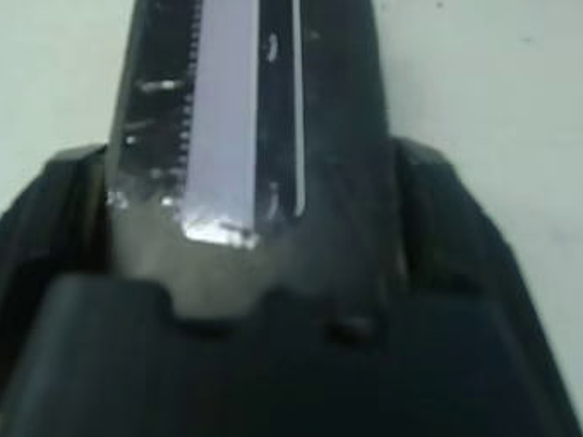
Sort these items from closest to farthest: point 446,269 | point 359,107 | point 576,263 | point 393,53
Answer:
point 446,269 < point 359,107 < point 576,263 < point 393,53

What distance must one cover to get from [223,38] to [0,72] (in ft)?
0.308

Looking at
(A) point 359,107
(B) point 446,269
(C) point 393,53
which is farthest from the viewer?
(C) point 393,53

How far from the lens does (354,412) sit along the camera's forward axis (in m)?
0.049

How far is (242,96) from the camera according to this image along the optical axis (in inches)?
3.91

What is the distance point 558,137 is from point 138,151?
12.3cm

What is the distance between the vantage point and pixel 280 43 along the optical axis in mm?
105

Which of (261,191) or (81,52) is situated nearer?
(261,191)

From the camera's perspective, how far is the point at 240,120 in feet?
0.317

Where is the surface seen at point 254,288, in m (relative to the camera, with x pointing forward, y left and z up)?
(0.082, 0.006, -0.011)

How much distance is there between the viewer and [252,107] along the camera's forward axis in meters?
0.098

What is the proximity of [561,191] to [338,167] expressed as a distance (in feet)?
0.274

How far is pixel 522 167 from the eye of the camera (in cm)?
14.8

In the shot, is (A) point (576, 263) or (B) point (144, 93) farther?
(A) point (576, 263)

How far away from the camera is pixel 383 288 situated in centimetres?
8.2

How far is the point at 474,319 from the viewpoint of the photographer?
2.34 inches

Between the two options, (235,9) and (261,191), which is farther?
(235,9)

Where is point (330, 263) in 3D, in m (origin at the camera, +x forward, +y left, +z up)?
(0.083, -0.006, -0.007)

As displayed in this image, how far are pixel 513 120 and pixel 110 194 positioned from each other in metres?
0.122

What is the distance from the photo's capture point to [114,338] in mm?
52

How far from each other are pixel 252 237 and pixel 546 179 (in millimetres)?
99

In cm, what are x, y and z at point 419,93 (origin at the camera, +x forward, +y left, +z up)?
(16.1, -4.0, 3.9)

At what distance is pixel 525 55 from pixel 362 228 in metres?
0.121
